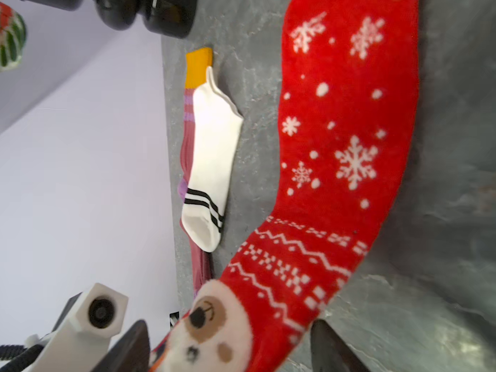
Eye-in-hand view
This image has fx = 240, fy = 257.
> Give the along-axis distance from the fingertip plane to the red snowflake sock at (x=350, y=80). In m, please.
0.062 m.
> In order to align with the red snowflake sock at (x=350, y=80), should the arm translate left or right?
Right.
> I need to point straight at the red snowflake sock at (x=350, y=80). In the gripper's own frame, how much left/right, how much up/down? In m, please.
Right 0.056 m, up 0.083 m.
